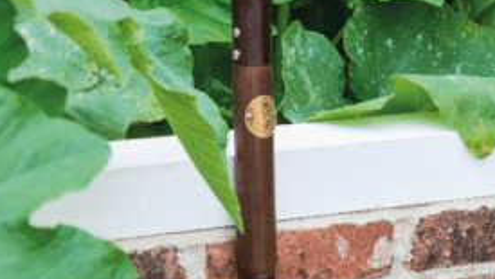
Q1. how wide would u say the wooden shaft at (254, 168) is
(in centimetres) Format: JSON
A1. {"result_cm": 3.5}

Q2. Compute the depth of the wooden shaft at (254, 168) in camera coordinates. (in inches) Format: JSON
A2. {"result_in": 73.0}

